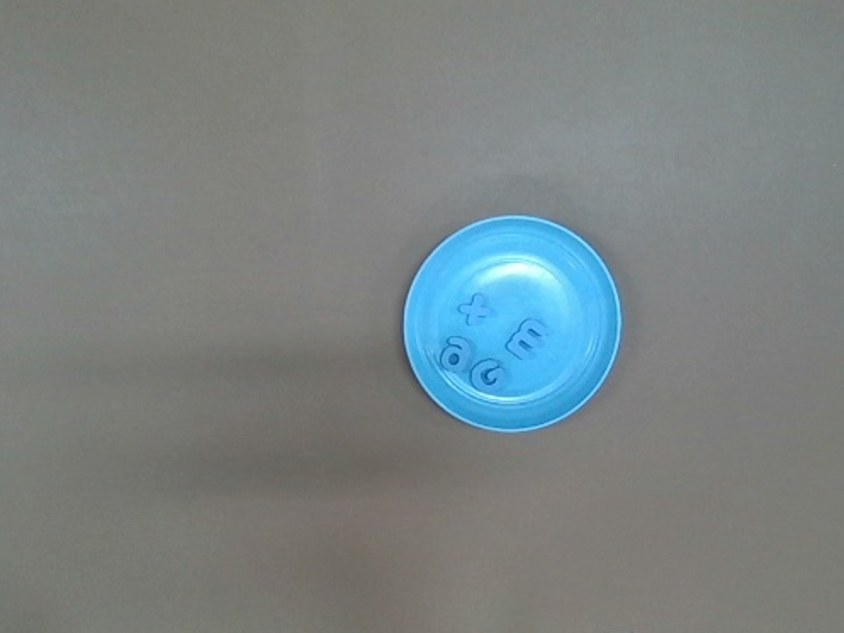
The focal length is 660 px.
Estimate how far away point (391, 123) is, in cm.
57.5
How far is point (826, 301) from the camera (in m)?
0.606
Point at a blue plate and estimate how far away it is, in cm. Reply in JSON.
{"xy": [513, 311], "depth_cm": 61.0}
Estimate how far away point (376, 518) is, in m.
0.674
